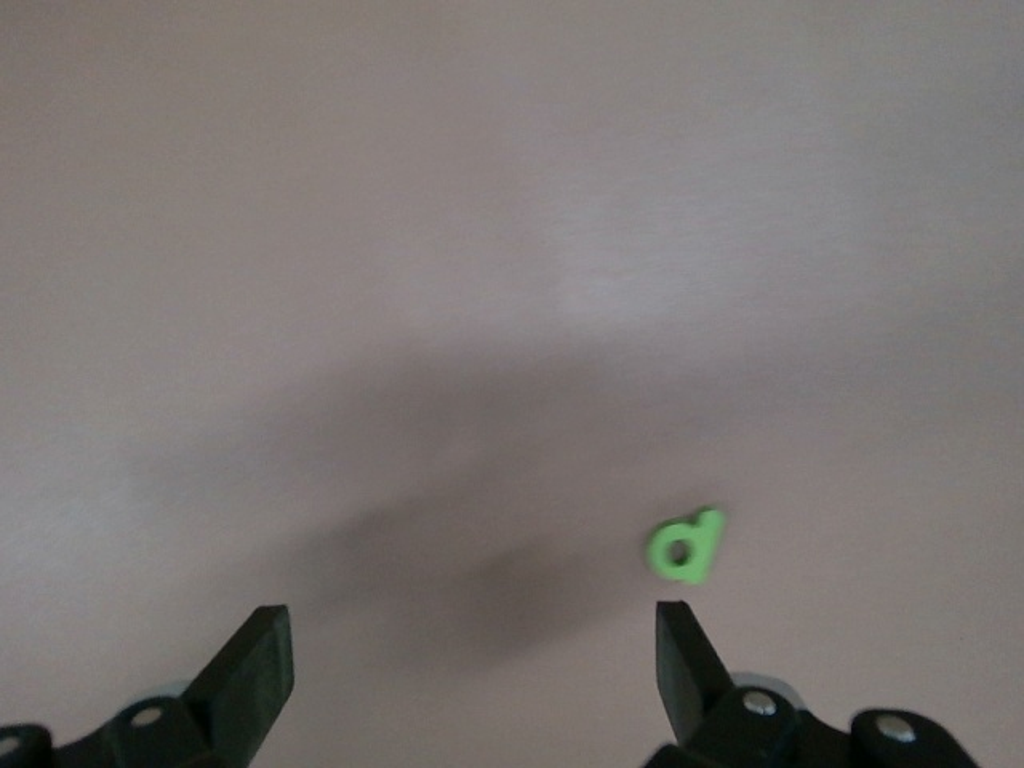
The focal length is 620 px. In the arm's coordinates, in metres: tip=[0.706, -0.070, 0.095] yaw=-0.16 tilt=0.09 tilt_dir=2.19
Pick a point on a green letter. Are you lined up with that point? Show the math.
Green letter: at (687, 546)
Spot straight below the gripper: (501, 514)
Error right in the picture ≈ 0.077 m
Error up in the picture ≈ -0.013 m
Picture right, in the arm's axes = (cos(yaw), sin(yaw)) = (cos(-0.16), sin(-0.16)) = (0.987, -0.159)
Picture up, in the arm's axes = (-sin(yaw), cos(yaw)) = (0.159, 0.987)
Move = error right × picture right + error up × picture up = 0.077 × (0.987, -0.159) + (-0.013) × (0.159, 0.987) = (0.074, -0.025) m
New position = tip + move = (0.706, -0.070) + (0.074, -0.025) = (0.780, -0.095) m
Length of the move = √(0.074² + (-0.025)²) = 0.078 m
Lined up (within 0.02 m)? 0.078 ≥ 0.02, so no
